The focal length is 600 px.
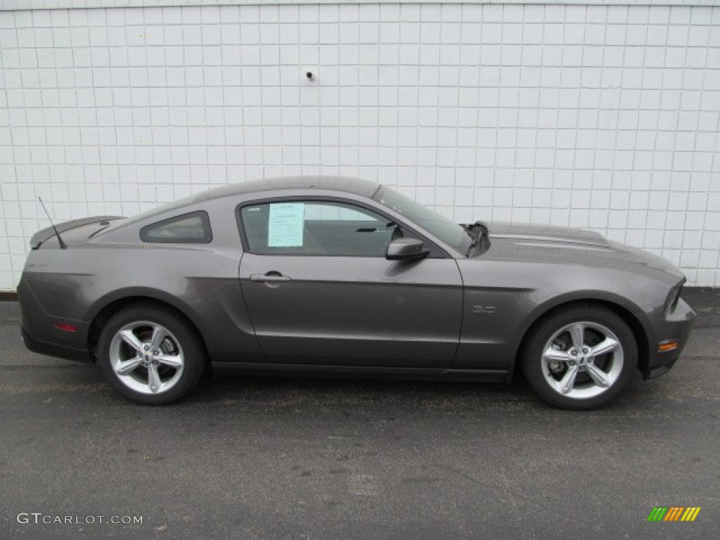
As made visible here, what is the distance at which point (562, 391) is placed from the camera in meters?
3.92

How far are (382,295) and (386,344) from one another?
321 millimetres

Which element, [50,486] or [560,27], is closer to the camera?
[50,486]

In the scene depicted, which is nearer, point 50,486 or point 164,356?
point 50,486

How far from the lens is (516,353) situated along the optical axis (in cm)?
388

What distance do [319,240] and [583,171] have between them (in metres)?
3.92

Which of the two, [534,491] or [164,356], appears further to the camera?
[164,356]

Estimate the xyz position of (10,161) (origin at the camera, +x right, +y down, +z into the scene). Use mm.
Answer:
(-3969, -1233, 6859)

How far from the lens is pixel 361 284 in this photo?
381cm

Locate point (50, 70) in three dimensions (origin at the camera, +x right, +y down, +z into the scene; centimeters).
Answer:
(-339, -219, 663)

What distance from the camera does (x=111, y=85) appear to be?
664cm

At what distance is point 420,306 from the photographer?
150 inches

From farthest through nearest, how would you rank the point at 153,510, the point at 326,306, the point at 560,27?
the point at 560,27 > the point at 326,306 > the point at 153,510

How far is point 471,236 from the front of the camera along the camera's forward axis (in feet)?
15.0

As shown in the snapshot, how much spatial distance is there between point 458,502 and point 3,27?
679cm

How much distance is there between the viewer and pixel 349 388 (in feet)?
14.4

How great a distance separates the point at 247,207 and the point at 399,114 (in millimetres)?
3030

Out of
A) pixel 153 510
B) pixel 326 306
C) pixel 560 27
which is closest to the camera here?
pixel 153 510

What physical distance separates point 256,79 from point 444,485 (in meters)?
4.88

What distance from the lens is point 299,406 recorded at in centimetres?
412

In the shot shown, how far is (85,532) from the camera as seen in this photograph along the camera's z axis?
9.32ft

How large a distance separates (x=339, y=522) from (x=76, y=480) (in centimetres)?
148

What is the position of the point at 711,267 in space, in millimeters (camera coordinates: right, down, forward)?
(3942, -28, 6785)
